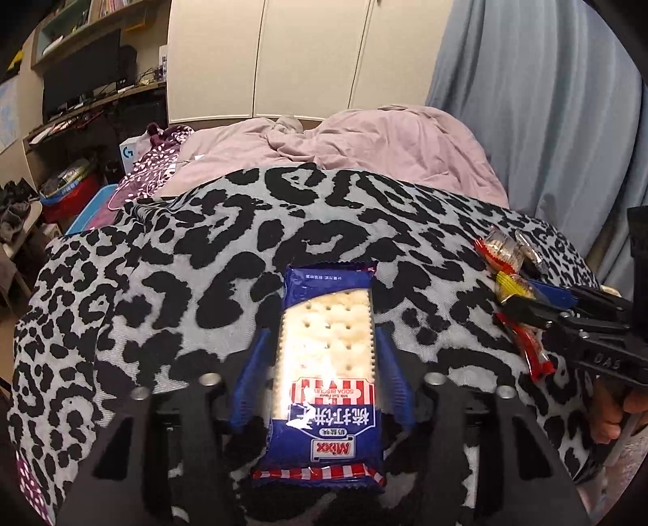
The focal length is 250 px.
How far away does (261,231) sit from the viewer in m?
0.181

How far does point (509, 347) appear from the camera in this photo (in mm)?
143

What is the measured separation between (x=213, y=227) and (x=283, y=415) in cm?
14.7

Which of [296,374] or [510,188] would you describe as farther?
[510,188]

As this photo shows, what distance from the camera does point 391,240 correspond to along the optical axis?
0.201 meters

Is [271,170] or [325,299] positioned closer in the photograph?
[325,299]

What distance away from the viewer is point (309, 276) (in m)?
0.132

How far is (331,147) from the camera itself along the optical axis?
0.691 metres

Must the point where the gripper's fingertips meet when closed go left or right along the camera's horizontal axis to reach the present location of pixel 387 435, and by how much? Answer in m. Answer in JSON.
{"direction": "right", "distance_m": 0.033}

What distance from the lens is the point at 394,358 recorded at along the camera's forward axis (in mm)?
92

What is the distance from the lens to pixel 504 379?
0.125m

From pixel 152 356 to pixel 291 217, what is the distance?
14.4 centimetres

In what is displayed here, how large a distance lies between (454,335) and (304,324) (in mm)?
104

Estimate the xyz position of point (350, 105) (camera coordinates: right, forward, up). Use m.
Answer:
(0.135, 1.005, 0.769)

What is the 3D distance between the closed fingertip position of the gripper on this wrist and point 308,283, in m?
0.027

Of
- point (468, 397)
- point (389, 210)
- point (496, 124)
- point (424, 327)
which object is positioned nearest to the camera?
point (468, 397)

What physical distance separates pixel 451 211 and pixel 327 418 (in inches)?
10.02

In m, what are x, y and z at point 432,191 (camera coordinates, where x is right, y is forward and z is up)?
(0.137, 0.278, 0.094)

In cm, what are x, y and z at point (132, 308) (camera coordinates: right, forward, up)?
(-11.9, 12.0, -2.6)

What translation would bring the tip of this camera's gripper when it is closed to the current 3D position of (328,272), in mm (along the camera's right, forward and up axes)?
(3, 3, 32)

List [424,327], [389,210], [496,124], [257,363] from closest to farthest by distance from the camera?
[257,363] → [424,327] → [389,210] → [496,124]

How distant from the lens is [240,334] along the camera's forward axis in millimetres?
127

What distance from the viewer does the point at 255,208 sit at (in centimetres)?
20.0

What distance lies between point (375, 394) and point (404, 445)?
4.3 centimetres

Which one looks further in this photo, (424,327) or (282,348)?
(424,327)

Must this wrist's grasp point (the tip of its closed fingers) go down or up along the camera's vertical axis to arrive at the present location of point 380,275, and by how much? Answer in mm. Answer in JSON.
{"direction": "up", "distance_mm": 29}

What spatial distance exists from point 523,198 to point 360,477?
92.4 centimetres
